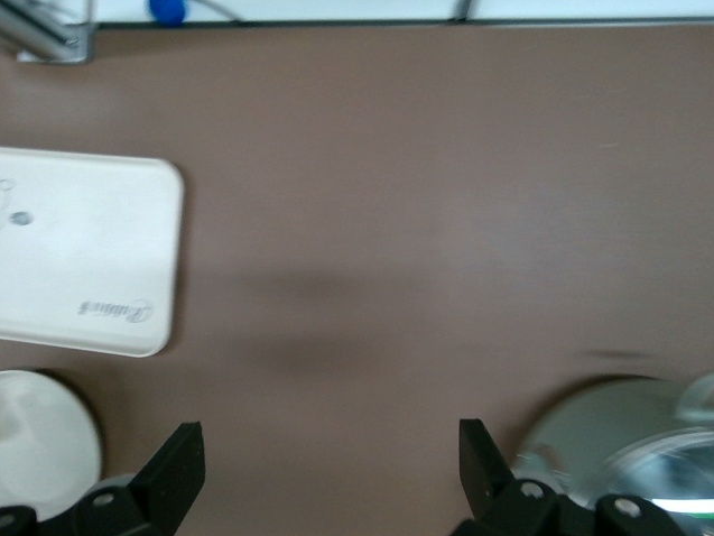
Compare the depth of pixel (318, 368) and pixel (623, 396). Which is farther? Pixel (318, 368), it's more distant.
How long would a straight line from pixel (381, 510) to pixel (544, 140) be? 0.419 m or so.
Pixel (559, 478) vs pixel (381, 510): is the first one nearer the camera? Yes.
